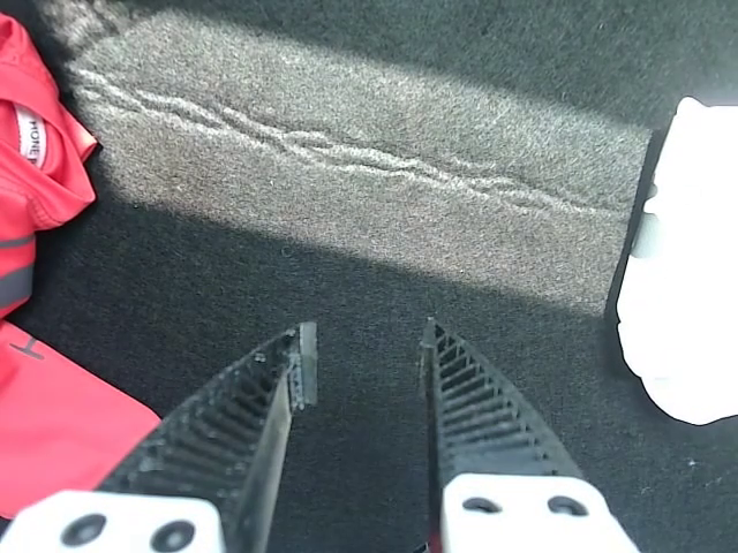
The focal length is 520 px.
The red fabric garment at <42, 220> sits 0.209 metres from the camera.
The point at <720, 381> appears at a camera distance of 0.255 metres.
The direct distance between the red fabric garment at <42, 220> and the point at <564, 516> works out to 0.212 metres.
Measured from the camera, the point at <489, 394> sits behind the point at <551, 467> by 0.020 metres.
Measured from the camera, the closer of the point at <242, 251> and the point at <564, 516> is the point at <564, 516>.
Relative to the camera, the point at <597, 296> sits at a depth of 0.243 metres.
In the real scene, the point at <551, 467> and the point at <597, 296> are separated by 0.178 metres, point to point.
